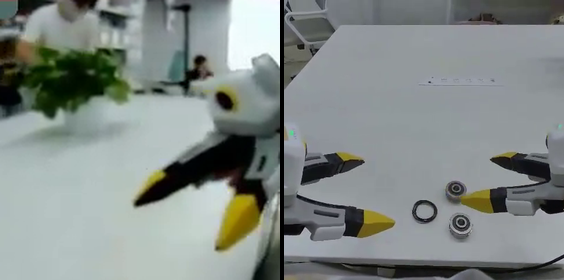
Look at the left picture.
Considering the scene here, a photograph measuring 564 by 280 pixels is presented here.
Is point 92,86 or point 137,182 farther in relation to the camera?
point 92,86

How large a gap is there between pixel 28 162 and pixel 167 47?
485.8 cm

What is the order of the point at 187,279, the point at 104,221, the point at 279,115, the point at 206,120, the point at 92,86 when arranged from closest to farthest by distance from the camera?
the point at 279,115
the point at 187,279
the point at 104,221
the point at 92,86
the point at 206,120

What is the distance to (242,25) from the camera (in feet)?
15.582

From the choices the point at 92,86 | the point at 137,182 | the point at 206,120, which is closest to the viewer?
the point at 137,182

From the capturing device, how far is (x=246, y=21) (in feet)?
15.446

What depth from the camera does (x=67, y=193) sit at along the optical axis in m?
0.535

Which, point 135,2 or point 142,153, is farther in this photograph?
point 135,2

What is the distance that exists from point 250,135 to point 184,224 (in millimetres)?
210

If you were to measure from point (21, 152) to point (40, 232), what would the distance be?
0.445 meters

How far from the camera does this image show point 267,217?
0.473 metres

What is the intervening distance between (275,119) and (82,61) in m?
0.728

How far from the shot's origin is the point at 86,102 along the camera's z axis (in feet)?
2.948

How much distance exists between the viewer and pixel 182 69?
2108 millimetres

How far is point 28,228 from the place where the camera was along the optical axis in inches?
16.37

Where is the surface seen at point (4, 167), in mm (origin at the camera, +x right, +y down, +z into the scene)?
(-333, 56, 674)

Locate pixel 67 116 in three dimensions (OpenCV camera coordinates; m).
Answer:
(-0.234, -0.082, 0.940)

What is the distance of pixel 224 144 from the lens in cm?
30.3

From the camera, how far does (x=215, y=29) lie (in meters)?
4.922

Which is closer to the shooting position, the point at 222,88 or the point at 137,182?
the point at 222,88

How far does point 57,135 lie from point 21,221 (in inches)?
21.66

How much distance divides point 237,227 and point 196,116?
1.143m

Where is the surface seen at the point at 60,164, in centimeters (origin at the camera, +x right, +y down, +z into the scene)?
(-19.1, 5.6, 68.8)
